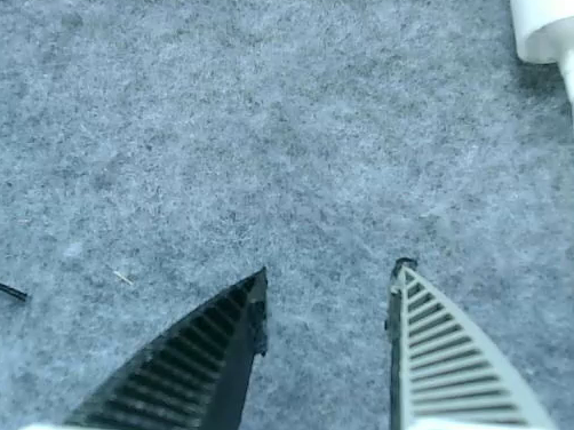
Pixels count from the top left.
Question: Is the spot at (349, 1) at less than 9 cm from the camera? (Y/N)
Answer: N.

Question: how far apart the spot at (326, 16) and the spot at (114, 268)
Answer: About 9.4 cm.

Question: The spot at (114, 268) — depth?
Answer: About 13.9 cm.

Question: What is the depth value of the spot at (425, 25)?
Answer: About 14.8 cm.

